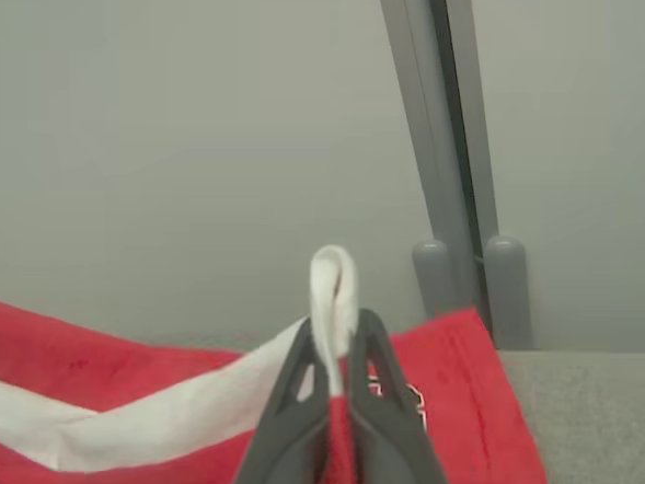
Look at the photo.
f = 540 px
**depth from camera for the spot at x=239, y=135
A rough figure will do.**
55 cm

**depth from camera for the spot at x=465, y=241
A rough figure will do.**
55 cm

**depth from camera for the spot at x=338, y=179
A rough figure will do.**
54 cm

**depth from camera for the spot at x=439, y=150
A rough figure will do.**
50 cm

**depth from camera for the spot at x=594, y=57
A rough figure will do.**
40 cm

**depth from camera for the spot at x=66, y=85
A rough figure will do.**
58 cm

